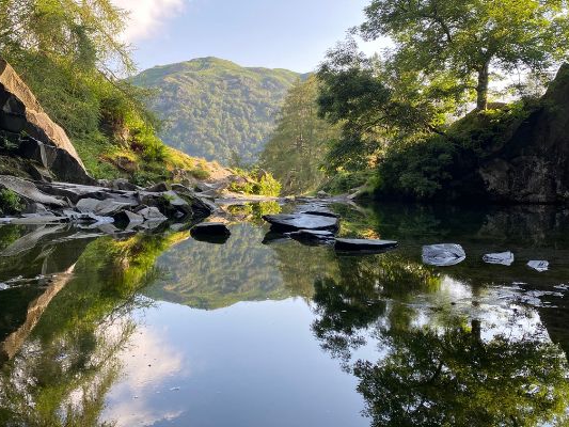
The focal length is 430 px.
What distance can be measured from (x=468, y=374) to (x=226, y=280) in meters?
3.19

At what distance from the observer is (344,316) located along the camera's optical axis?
3.52 m

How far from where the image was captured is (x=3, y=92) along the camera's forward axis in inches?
530

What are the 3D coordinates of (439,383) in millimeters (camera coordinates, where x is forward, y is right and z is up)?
(2276, 803, -886)

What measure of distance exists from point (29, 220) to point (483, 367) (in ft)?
33.7

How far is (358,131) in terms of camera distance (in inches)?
879

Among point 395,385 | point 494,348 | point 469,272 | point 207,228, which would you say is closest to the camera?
point 395,385

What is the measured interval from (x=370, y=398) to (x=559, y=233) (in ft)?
28.9

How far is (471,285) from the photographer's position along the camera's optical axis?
14.9ft

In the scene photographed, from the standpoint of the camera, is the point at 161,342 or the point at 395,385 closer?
the point at 395,385

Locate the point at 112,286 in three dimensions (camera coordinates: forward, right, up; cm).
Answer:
(426, -173, -74)

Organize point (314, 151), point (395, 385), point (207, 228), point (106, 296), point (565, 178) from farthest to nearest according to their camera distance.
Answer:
point (314, 151) > point (565, 178) > point (207, 228) > point (106, 296) > point (395, 385)

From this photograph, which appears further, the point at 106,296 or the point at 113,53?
the point at 113,53

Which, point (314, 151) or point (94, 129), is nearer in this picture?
point (94, 129)

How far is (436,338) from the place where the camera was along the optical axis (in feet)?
9.65

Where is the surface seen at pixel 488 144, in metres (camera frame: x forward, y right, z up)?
(21.17, 9.80, 3.32)

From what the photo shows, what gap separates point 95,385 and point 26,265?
3643 mm

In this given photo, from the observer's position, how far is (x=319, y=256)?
6447mm

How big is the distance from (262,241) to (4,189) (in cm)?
680

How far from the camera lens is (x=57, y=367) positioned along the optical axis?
89.0 inches

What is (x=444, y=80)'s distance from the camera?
22.8 m

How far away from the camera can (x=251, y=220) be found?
13.6 meters

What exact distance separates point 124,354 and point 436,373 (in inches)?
70.8
